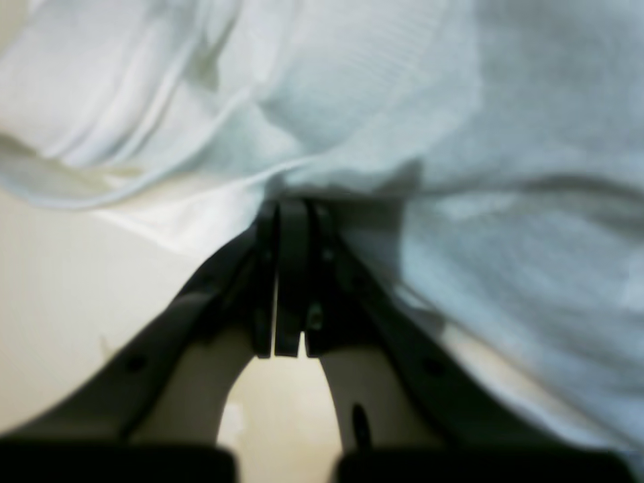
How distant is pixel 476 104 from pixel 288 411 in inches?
5.07

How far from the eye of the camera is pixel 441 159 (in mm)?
104

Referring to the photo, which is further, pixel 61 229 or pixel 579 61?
pixel 61 229

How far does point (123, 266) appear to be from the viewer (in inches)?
5.40

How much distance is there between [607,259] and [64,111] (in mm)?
177

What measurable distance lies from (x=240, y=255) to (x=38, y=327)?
133 millimetres

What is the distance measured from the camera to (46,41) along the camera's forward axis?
113 mm

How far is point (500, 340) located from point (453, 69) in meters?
0.08

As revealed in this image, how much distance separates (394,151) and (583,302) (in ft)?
0.23

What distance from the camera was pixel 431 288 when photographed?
11.8 cm

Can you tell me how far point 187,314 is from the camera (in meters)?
0.07

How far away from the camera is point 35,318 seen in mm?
155

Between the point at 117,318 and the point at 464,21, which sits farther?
the point at 117,318

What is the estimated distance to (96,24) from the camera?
109mm

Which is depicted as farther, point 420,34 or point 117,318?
point 117,318

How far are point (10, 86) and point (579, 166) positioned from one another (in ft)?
0.59

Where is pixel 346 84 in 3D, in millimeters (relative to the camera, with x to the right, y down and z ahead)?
(7, -44, 103)

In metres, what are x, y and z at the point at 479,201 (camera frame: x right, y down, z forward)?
(0.046, -0.012, 0.111)

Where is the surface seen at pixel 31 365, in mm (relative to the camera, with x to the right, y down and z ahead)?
(-143, 61, 166)

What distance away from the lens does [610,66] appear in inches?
3.68

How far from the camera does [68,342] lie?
15.6 centimetres
